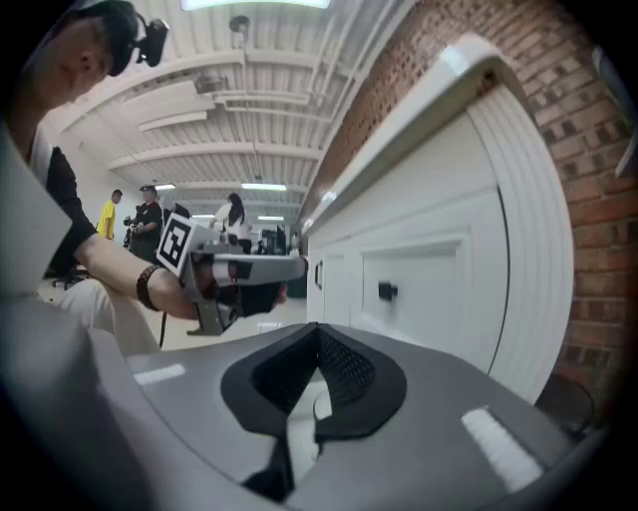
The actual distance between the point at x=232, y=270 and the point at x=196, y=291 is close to 4.7 centimeters.
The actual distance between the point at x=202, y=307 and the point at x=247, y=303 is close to 5.5 centimeters.
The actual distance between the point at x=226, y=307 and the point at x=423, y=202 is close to 26.3 centimeters.
